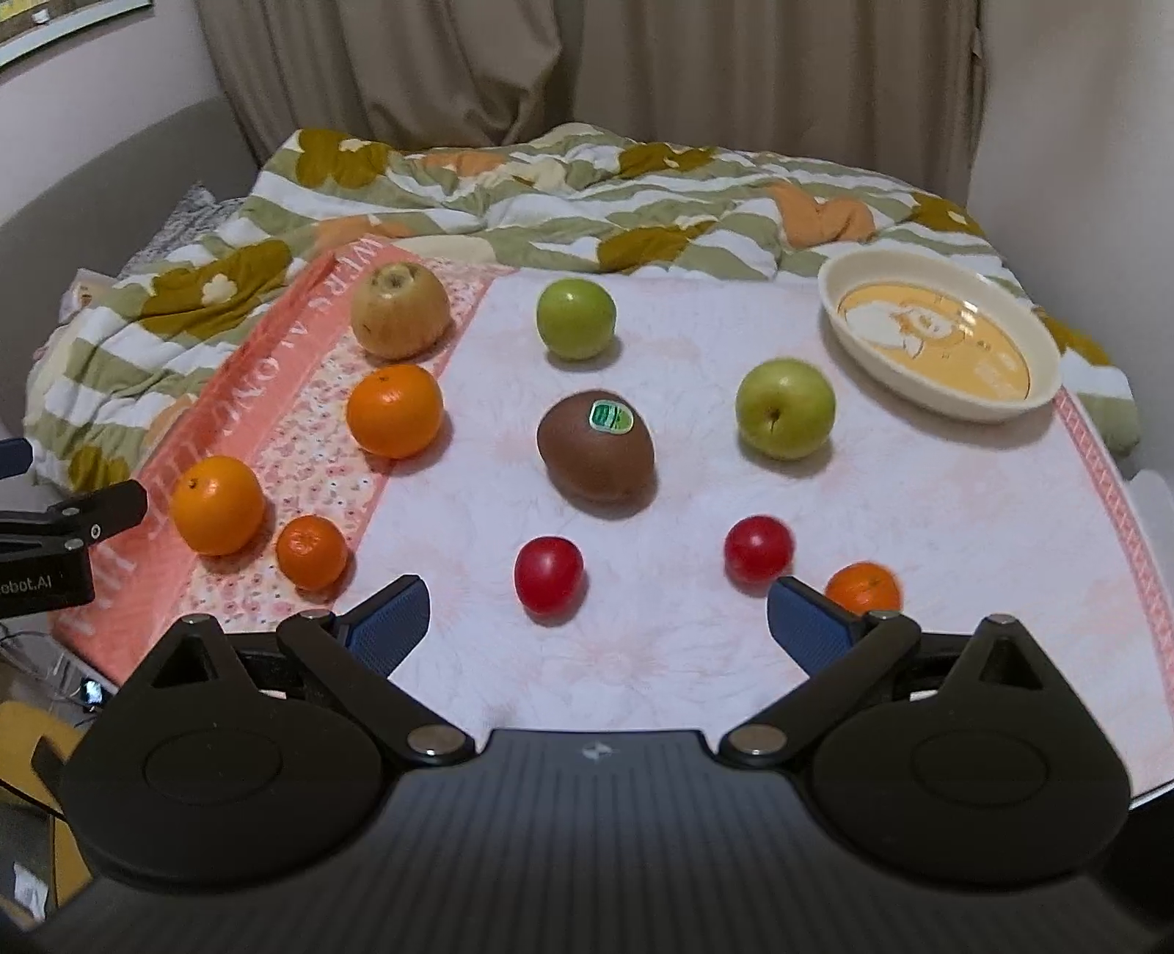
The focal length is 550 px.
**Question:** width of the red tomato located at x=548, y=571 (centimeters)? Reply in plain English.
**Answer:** The red tomato located at x=548, y=571 has a width of 2.9 cm.

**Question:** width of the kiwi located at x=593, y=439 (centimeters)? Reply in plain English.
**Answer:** The kiwi located at x=593, y=439 has a width of 5.3 cm.

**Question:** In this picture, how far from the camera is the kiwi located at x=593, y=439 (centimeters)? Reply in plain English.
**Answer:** The camera is separated from the kiwi located at x=593, y=439 by 25.8 cm.

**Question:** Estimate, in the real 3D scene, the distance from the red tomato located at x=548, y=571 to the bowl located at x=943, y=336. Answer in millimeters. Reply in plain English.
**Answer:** The red tomato located at x=548, y=571 and the bowl located at x=943, y=336 are 344 mm apart.

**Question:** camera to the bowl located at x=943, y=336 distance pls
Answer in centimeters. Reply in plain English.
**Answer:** From the lens, the bowl located at x=943, y=336 is about 35.4 cm away.

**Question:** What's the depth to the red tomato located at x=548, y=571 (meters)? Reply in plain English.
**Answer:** In this image, the depth of the red tomato located at x=548, y=571 is roughly 0.228 m.

